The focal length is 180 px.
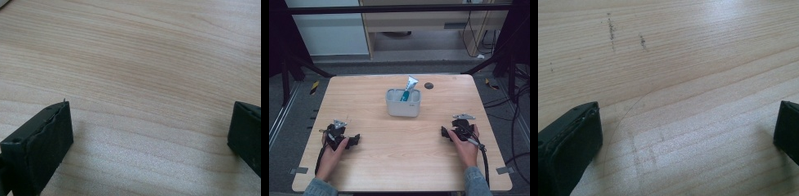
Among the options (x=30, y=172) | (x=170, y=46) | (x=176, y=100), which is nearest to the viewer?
(x=30, y=172)

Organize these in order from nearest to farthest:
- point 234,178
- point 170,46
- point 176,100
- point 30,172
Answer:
point 30,172 < point 234,178 < point 176,100 < point 170,46

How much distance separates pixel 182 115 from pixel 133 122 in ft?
0.096

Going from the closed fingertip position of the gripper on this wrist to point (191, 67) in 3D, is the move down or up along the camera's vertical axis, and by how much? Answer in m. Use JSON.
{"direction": "up", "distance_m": 0.027}

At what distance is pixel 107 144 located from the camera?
98 mm

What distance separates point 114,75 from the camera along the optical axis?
119 mm

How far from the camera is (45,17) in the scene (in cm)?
14.8

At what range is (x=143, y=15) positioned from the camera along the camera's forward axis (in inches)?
5.75

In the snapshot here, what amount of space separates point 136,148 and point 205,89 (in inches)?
2.29

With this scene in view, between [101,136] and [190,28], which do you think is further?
[190,28]

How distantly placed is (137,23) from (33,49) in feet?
0.266

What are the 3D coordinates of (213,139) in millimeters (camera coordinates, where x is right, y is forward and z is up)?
(47, 98, -23)

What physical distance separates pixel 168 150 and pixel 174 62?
61mm

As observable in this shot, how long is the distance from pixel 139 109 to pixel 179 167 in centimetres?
3.8

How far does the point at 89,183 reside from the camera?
8.9cm

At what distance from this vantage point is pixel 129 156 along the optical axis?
0.095 m

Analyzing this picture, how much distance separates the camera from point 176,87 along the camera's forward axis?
0.113 m

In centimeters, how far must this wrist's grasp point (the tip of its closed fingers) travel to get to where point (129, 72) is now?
2.7

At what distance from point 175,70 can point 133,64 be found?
2.9 cm

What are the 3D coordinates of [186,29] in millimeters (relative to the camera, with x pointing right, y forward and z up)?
(44, 137, 53)

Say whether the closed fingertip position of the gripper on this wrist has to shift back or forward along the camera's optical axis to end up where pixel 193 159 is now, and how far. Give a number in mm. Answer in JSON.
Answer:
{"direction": "back", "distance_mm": 19}

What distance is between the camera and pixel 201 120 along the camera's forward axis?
0.103 meters

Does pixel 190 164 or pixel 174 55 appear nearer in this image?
pixel 190 164

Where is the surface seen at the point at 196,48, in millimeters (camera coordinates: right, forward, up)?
(48, 128, 36)

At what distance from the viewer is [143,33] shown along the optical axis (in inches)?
5.37

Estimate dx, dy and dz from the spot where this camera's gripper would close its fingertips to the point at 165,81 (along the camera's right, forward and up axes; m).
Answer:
(0.011, 0.003, 0.017)

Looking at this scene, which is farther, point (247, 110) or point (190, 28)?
point (190, 28)
